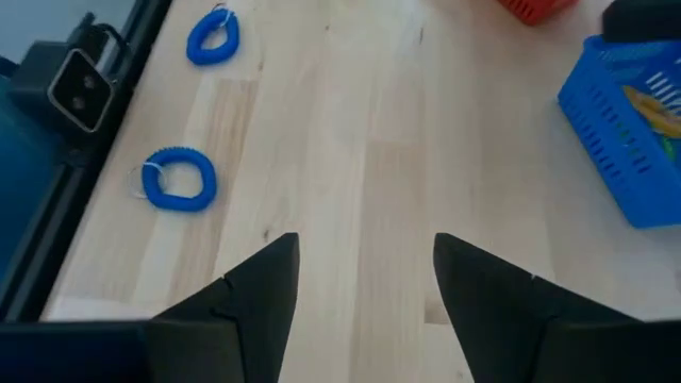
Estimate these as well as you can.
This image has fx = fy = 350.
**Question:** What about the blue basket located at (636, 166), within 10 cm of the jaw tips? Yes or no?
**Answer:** No

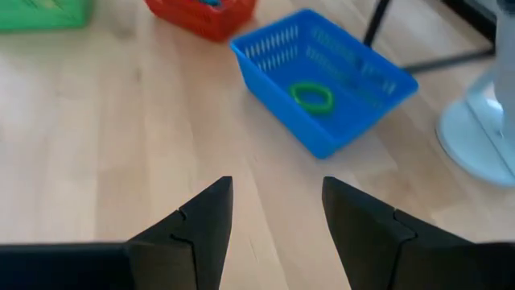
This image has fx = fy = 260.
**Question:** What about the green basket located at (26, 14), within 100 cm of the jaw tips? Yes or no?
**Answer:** Yes

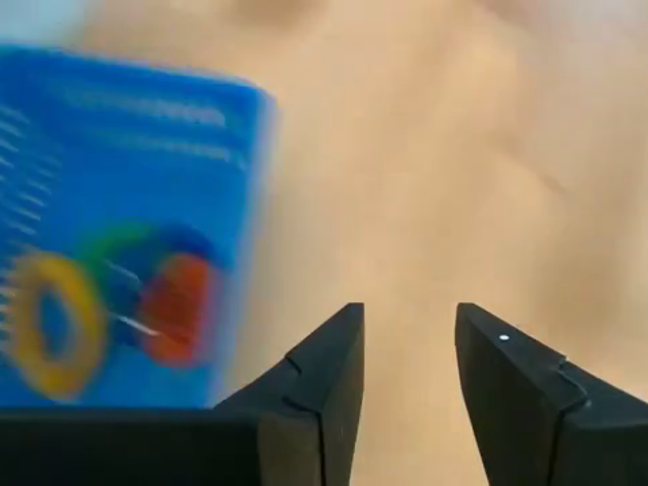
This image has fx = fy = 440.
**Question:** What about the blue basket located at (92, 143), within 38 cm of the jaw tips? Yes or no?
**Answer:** Yes

